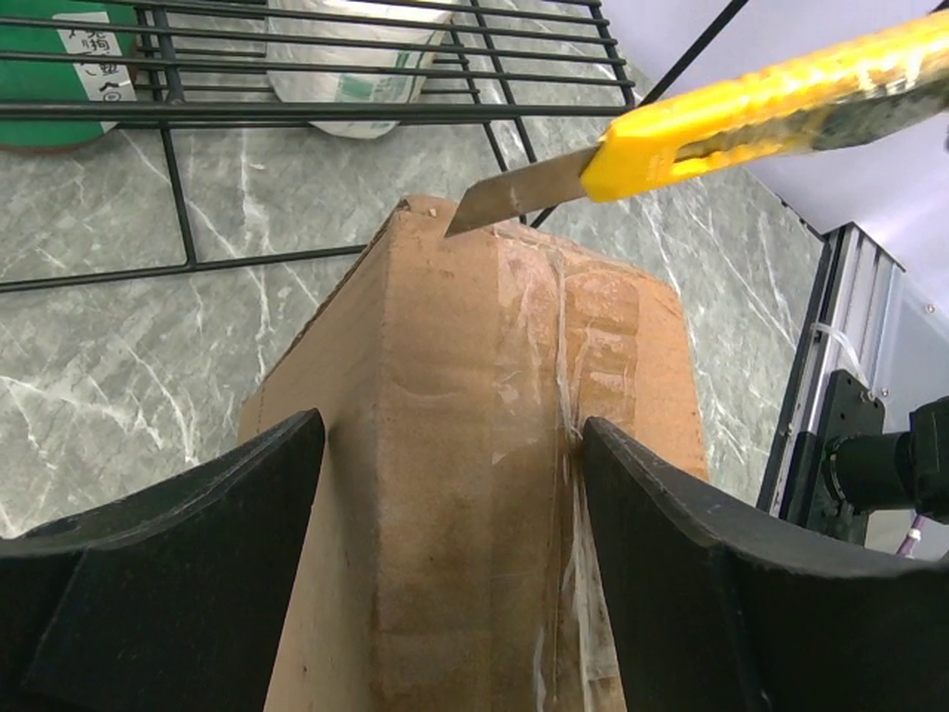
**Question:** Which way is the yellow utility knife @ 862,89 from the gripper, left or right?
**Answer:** right

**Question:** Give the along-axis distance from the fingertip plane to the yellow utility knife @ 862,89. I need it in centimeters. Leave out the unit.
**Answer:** 2.1

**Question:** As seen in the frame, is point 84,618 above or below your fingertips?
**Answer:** Below

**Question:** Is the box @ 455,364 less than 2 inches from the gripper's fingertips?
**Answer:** Yep

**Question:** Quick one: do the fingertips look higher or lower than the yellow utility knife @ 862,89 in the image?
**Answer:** Lower

